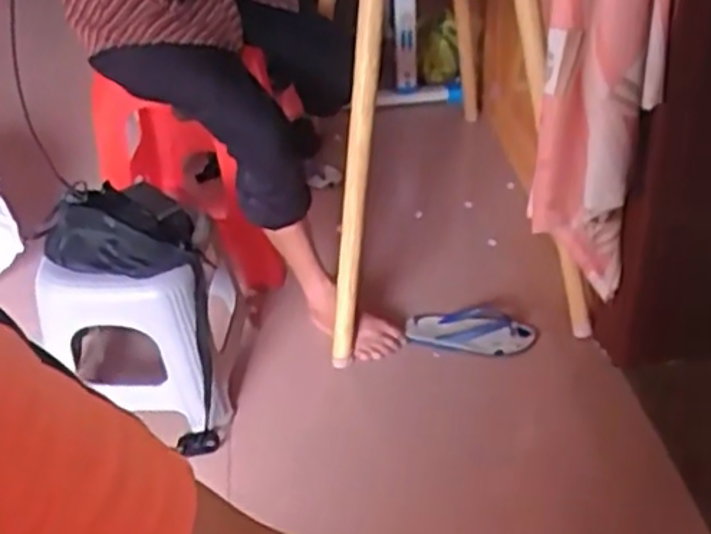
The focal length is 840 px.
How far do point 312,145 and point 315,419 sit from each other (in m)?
0.696

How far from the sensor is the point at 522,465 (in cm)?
146.0

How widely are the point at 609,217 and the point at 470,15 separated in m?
1.010

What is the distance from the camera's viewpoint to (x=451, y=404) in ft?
4.966

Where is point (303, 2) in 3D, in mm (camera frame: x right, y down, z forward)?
(-97, -495, 1555)

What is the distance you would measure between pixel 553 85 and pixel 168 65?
0.615 meters

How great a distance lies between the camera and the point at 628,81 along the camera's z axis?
3.649 feet

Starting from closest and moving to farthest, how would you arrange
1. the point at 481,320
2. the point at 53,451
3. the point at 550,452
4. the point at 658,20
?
the point at 53,451 → the point at 658,20 → the point at 550,452 → the point at 481,320

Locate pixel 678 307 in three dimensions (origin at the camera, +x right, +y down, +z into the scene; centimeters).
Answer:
(55.2, 7.0, 142.9)

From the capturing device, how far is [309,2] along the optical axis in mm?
1557

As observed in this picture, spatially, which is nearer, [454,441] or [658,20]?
[658,20]

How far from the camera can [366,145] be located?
137.2 cm

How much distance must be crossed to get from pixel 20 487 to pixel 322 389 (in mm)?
1395

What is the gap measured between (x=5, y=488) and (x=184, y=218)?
112.7 cm

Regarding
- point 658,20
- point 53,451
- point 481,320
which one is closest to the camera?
point 53,451

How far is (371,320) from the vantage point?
1.580 meters

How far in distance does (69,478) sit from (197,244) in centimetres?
114.3

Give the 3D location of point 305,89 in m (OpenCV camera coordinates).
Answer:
(-0.109, -0.383, 1.804)

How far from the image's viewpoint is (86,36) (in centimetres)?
140.5

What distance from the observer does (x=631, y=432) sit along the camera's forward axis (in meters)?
1.401

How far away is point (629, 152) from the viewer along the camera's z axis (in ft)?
4.055

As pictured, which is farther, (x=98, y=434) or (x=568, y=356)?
(x=568, y=356)

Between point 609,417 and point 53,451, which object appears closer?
point 53,451
